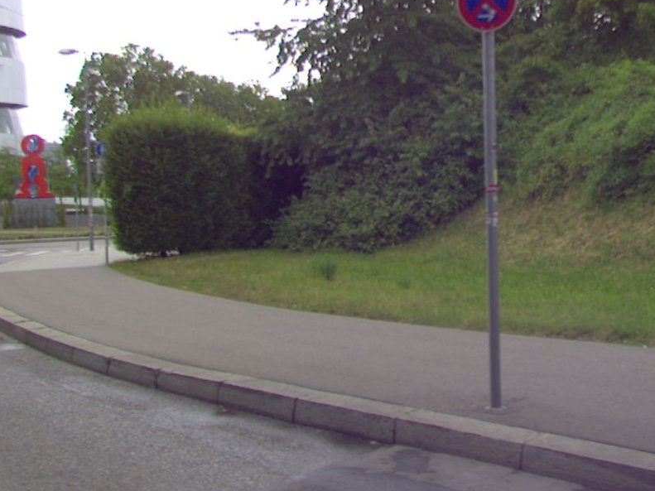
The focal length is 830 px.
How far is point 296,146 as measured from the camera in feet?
88.4

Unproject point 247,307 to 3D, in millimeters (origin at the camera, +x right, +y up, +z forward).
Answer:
(-1138, -867, 12244)

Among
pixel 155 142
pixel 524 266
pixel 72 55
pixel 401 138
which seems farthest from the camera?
pixel 72 55

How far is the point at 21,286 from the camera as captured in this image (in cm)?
1844

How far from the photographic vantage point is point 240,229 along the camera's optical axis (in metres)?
26.4

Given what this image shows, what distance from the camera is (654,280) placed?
481 inches

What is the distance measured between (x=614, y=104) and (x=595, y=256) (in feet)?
18.5

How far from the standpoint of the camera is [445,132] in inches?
885

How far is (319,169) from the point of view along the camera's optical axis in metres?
25.6

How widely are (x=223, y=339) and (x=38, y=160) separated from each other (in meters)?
64.8

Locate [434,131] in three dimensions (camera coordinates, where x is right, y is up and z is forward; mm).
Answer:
(3178, 3290, 24208)

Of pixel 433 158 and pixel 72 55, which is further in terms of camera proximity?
pixel 72 55

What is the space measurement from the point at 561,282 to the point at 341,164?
11.5m

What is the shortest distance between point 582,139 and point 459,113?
4550 mm

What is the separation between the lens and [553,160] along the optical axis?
63.4 feet

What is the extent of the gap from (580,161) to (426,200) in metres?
5.56

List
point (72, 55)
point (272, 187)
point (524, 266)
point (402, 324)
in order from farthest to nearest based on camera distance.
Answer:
point (72, 55) > point (272, 187) > point (524, 266) > point (402, 324)

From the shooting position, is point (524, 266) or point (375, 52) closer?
point (524, 266)

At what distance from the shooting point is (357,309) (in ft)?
36.1

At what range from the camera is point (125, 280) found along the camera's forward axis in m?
18.6

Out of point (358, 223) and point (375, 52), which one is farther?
point (375, 52)

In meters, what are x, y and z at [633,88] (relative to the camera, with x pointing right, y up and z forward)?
(6.90, 3.45, 17.89)

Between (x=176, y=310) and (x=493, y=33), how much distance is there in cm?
825
